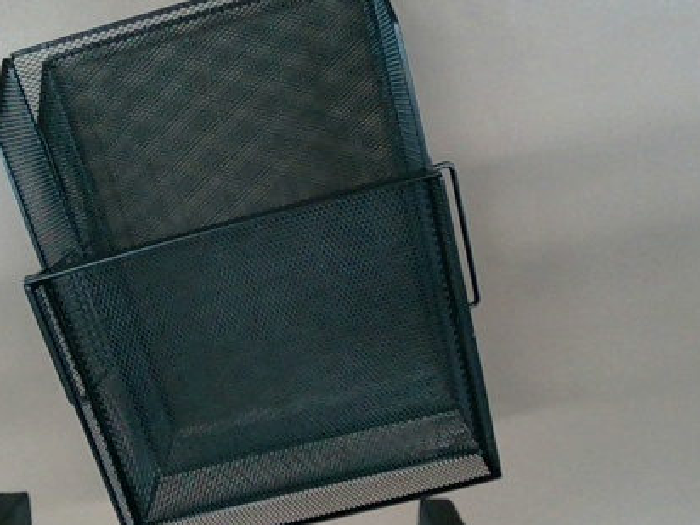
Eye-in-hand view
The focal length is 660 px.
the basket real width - 25 centimetres
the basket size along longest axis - 38 centimetres
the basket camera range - 54 centimetres
